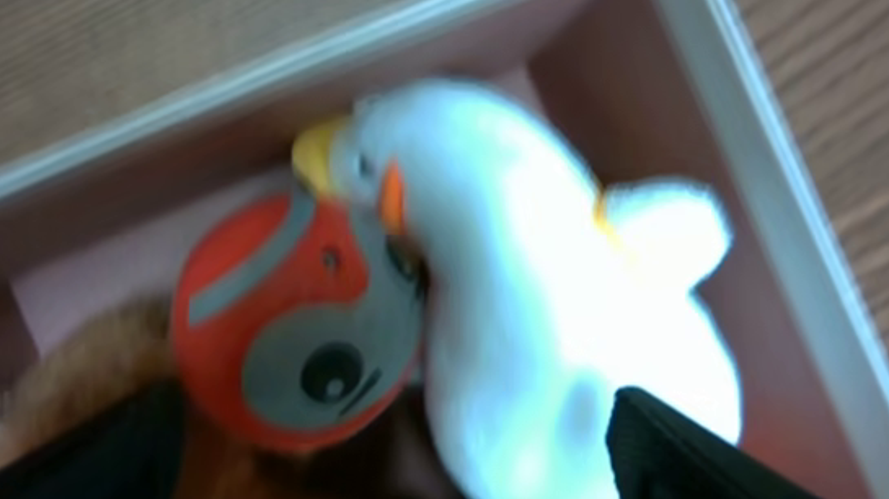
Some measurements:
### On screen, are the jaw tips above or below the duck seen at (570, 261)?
The jaw tips appear below the duck seen at (570, 261) in the 2D image.

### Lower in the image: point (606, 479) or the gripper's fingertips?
In the image, point (606, 479) appears lower than the gripper's fingertips.

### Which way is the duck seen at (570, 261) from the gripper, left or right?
Right, that's it.

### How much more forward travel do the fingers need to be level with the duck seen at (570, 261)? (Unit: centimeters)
2.8 centimeters along the approach axis.

